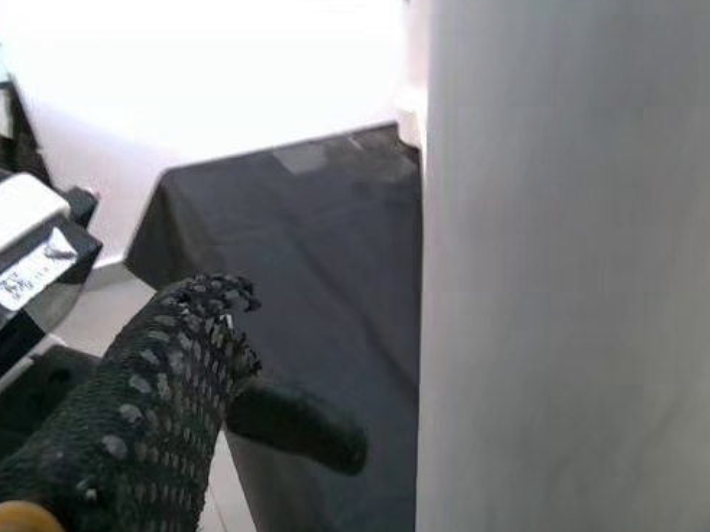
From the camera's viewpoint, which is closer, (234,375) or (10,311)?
(234,375)

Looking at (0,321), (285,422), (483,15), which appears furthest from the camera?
(285,422)

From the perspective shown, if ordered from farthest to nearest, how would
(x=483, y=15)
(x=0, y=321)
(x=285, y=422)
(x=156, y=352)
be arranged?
1. (x=285, y=422)
2. (x=0, y=321)
3. (x=156, y=352)
4. (x=483, y=15)

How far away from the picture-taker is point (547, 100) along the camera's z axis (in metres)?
0.05

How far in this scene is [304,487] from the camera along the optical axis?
23.3 centimetres

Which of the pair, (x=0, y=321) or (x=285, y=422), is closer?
(x=0, y=321)

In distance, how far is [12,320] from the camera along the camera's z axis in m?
0.13

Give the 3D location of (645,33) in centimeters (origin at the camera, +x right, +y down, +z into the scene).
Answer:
(2.1, -1.7, 4.2)

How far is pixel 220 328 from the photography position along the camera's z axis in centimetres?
8.1

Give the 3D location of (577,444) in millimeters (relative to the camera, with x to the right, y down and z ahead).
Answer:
(21, 17, 55)

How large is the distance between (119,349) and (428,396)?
0.04 m

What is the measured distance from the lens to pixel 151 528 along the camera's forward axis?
0.06m

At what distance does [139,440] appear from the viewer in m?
0.06

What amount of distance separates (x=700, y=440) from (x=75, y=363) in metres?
0.17

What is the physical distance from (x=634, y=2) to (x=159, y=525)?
6.6cm

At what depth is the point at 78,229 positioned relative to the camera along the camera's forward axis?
0.15 meters

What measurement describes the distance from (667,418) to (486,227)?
2.5 centimetres

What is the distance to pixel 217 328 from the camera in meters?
0.08

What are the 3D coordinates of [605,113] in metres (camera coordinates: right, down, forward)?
(0.020, -0.012, 0.045)

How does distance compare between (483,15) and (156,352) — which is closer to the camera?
(483,15)

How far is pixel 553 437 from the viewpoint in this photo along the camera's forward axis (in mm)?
56

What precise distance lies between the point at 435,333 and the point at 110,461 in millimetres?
35

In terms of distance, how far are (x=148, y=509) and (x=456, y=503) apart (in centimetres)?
3.3
